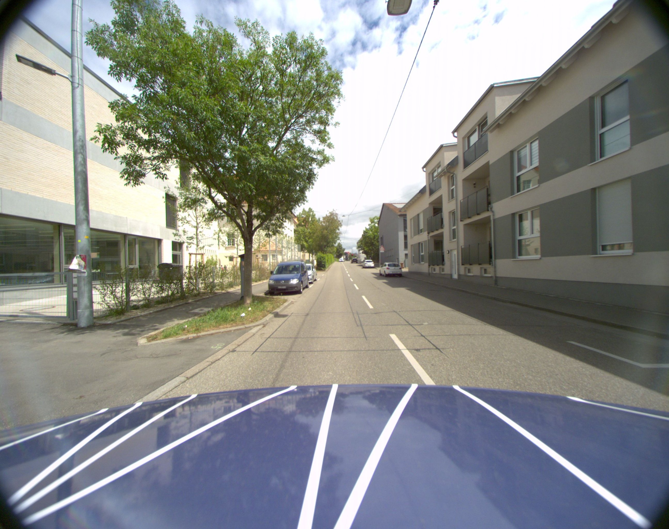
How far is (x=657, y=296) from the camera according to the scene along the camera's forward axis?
595 centimetres

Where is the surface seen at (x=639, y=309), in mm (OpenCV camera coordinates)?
(8171, 1144, 6312)

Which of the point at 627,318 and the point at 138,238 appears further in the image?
the point at 138,238

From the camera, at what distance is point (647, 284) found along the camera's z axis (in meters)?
6.14

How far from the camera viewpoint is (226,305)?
938cm

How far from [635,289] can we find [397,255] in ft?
114

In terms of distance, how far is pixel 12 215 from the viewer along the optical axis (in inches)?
365

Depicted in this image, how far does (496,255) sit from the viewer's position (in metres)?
12.0

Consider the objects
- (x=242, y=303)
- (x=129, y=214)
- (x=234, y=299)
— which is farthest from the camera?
(x=129, y=214)

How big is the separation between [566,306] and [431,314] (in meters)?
4.59

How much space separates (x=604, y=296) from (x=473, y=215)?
7.52 metres

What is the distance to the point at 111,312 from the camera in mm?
6734

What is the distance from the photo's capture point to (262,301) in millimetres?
9817

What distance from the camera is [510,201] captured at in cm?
1091

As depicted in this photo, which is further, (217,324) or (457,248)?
(457,248)

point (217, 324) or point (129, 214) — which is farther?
point (129, 214)

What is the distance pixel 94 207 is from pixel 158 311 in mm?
9314

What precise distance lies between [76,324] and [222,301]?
482 centimetres

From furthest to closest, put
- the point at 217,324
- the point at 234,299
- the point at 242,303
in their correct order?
the point at 234,299
the point at 242,303
the point at 217,324

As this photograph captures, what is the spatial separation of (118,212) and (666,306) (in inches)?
893

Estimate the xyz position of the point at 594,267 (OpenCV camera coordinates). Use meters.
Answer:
(8.15, 0.00, 7.41)

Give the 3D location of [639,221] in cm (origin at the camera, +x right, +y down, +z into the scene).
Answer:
(809, -122, 626)

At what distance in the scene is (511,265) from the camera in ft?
36.1
